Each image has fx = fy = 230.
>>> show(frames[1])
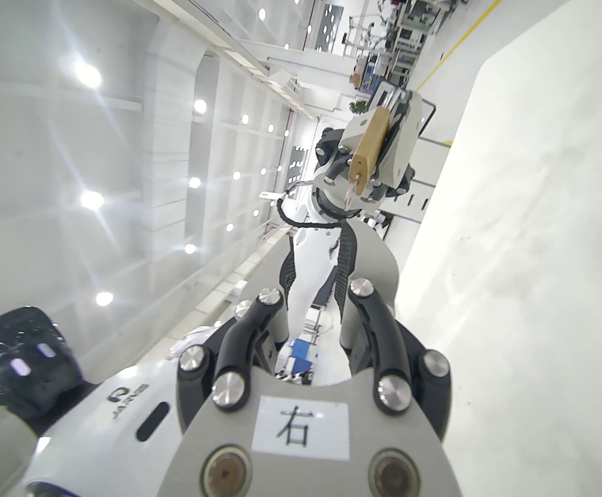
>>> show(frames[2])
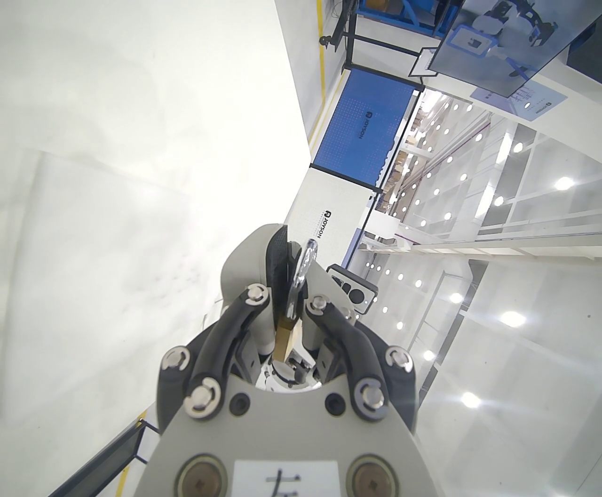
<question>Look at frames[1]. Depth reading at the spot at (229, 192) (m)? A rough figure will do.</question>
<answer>roughly 6.3 m</answer>
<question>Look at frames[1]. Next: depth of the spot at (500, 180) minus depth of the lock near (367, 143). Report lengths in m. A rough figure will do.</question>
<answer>roughly 0.2 m</answer>
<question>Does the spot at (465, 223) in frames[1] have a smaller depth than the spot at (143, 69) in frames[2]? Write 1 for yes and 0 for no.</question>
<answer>0</answer>
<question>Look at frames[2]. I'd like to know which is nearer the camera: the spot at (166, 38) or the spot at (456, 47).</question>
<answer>the spot at (166, 38)</answer>
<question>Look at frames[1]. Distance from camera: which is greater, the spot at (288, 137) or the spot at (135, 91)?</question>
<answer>the spot at (288, 137)</answer>
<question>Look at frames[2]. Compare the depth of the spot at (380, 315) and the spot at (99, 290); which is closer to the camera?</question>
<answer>the spot at (99, 290)</answer>
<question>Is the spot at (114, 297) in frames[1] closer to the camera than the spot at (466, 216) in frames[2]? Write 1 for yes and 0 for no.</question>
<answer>1</answer>
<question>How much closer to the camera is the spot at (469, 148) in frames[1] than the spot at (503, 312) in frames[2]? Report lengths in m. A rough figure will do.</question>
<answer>3.5 m</answer>
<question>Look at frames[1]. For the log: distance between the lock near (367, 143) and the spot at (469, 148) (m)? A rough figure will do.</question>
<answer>roughly 0.4 m</answer>
